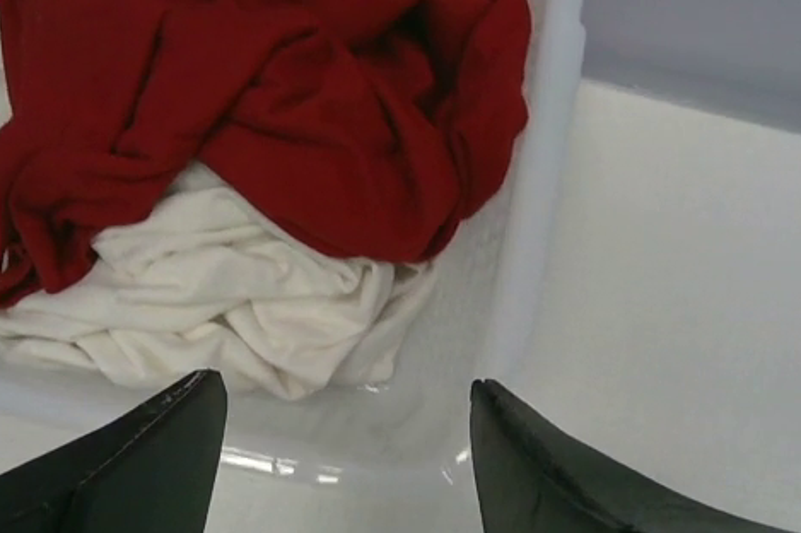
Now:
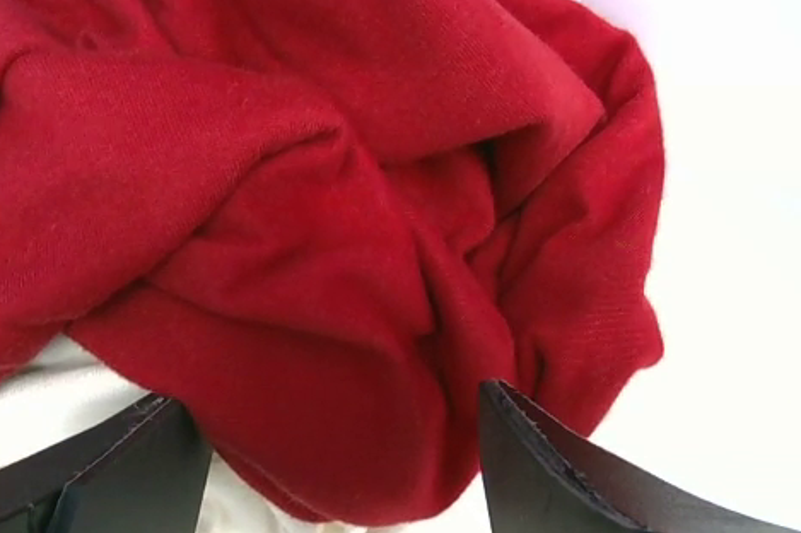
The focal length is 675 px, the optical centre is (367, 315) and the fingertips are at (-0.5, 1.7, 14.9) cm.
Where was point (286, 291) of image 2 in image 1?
[302, 112]
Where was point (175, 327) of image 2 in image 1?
[245, 141]
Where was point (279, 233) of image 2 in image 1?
[291, 83]
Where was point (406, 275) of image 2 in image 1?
[368, 102]
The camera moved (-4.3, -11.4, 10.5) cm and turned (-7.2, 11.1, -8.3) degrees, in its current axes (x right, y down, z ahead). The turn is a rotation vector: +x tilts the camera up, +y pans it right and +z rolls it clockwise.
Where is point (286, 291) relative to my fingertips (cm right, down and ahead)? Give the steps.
Same point in image 1: (302, 112)
Lens distortion: small
Corrected for the turn = (302, 112) rotated by (7.2, -11.1, 8.3) degrees = (199, -12)
Disparity in y = -12 - 291 = -303 px
Pixels from centre = -12 - 315 = -327 px
Depth = (focal length * move down - pixels from centre * move ahead) / disparity = (675 * (-11.4) - (-327) * 10.5) / (-303) = (-7695 - (-3433.5)) / (-303) = -4261.5 / (-303) = 14.1 cm
Right of the camera = (x - centre x) * depth / focal length = (286 - 367) * 14.1 / 675 = -1.7 cm
Down from the camera = (y - centre y) * depth / focal length = (291 - 315) * 14.1 / 675 = -0.5 cm
Offset = (right, down, depth) - fingertips = (-1.7, -0.5, 14.1) - (-0.5, 1.7, 14.9) = (-1.2, -2.2, -0.8) cm
Between the fingers? no
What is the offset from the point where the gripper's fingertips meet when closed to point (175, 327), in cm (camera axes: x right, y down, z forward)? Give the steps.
Same point in image 1: (245, 141)
Lens distortion: small
Corrected for the turn = (245, 141) rotated by (7.2, -11.1, 8.3) degrees = (131, 7)
Disparity in y = 7 - 327 = -320 px
Pixels from centre = 7 - 315 = -308 px
Depth = (focal length * move down - pixels from centre * move ahead) / disparity = (675 * (-11.4) - (-308) * 10.5) / (-320) = (-7695 - (-3234)) / (-320) = -4461 / (-320) = 13.9 cm
Right of the camera = (x - centre x) * depth / focal length = (175 - 367) * 13.9 / 675 = -4.0 cm
Down from the camera = (y - centre y) * depth / focal length = (327 - 315) * 13.9 / 675 = 0.2 cm
Offset = (right, down, depth) - fingertips = (-4.0, 0.2, 13.9) - (-0.5, 1.7, 14.9) = (-3.5, -1.5, -1.0) cm
Between the fingers? maybe
